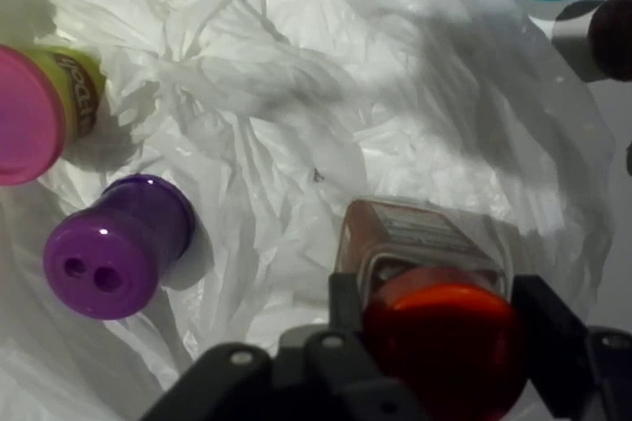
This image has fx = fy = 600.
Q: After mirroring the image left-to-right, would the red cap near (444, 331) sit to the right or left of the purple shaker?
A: left
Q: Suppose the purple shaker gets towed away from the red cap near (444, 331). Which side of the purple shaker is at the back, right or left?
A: right
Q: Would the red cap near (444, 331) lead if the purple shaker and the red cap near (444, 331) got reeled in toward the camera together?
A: yes
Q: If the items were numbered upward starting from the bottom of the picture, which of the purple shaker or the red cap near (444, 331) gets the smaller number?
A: the red cap
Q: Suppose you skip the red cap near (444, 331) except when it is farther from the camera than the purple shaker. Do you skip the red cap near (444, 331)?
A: yes
